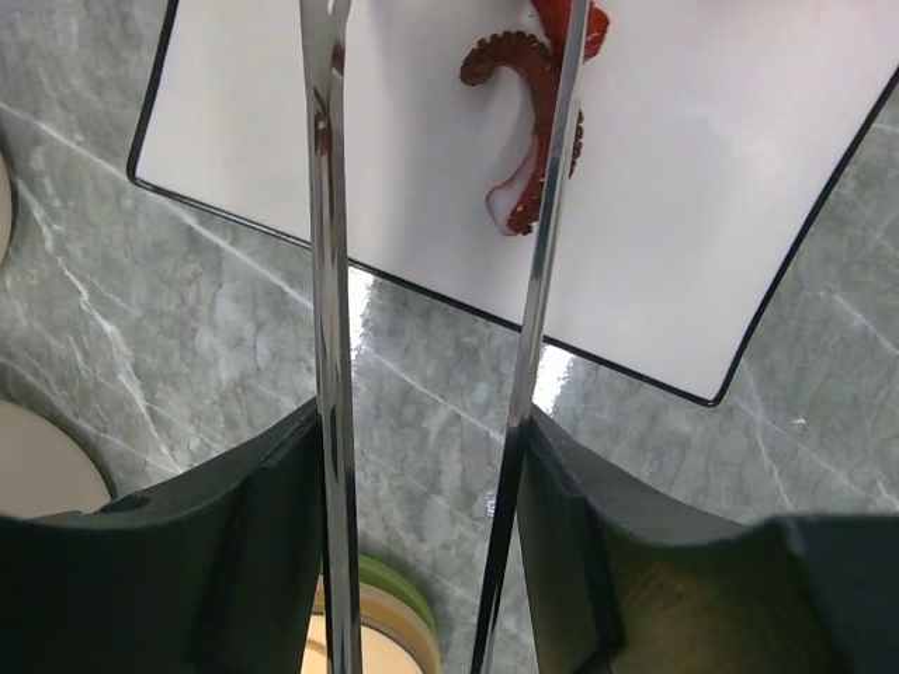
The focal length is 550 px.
How far must the jaws travel forward to reach the level of the white plate at (x=725, y=108)?
(1) 8.6 cm
(2) 16.0 cm
(3) 4.7 cm
(4) 29.4 cm
(1)
Figure out whether the white plate at (x=725, y=108) lies left or right of the hand.
(1) right
(2) left
(1)
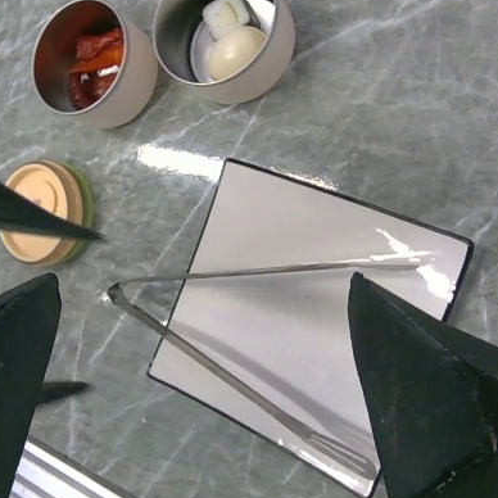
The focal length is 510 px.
How far must the jaws travel forward to reach the level of the white egg?
(1) 31.4 cm
(2) 59.9 cm
(1)
Figure out whether the plate at (x=276, y=329) lies left or right of the hand.
(1) right
(2) left
(1)
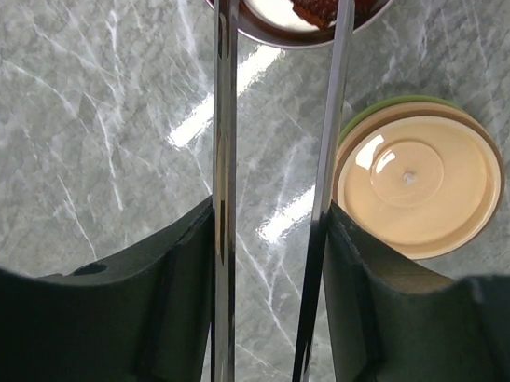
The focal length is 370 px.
How far must the jaws travel forward to reach the level of the round tan lid?
(1) 25.8 cm
(2) 12.8 cm
(3) 6.3 cm
(4) 3.1 cm
(3)
Figure out whether the round tan lid lies left or right of the hand.
(1) left
(2) right
(2)
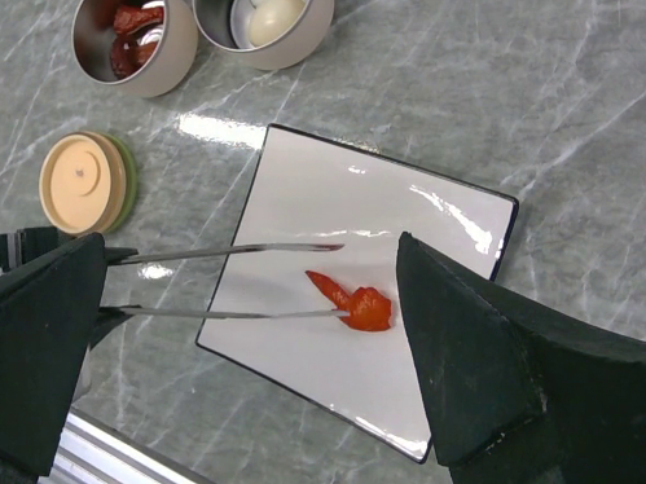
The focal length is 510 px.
How far must the jaws travel forward to reach the level of the round tan lid at (x=77, y=176)?
(1) 26.8 cm
(2) 41.2 cm
(1)
Figure out whether the round tan lid at (x=77, y=176) lies left or right of the hand.
(1) right
(2) left
(2)
